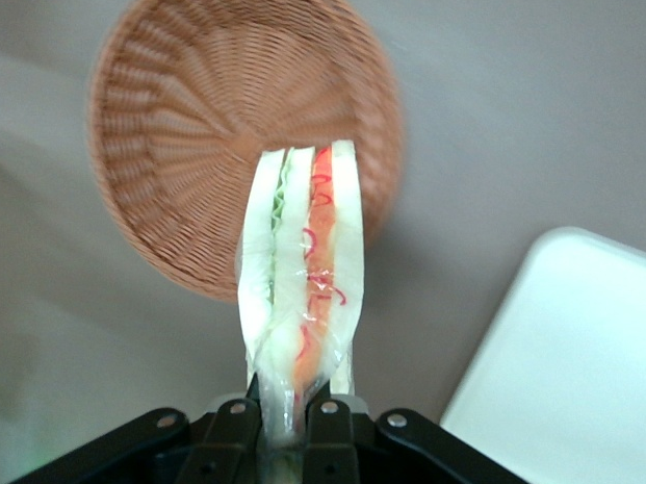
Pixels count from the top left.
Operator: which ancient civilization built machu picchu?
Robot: the inca
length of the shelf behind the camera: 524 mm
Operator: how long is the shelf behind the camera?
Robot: the shelf is 524 mm long.
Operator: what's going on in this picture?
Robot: a black gripper is holding a wrapped sandwich over a grey surface, with a round woven basket and a white object nearby.
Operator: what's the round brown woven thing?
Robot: it's a wicker basket.
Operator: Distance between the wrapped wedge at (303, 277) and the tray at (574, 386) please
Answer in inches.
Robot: About 14.8 inches
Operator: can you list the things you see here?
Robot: there's a wrapped sandwich, a round wicker basket, a white object with a rounded corner and a black gripper.
